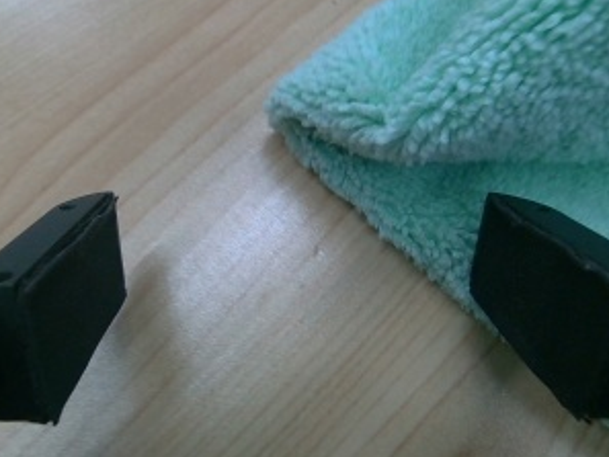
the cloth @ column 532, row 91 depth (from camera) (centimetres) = 8.9
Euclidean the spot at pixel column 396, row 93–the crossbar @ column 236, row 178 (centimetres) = not found
